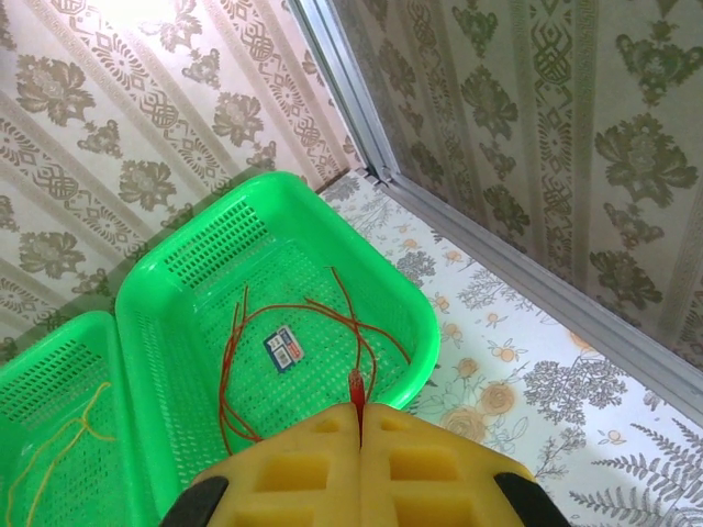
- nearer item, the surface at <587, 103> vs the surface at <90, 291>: the surface at <587, 103>
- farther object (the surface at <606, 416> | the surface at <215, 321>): the surface at <215, 321>
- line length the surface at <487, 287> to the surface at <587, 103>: 21.2 cm
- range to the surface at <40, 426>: 54.9 cm
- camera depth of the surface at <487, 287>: 44.9 cm
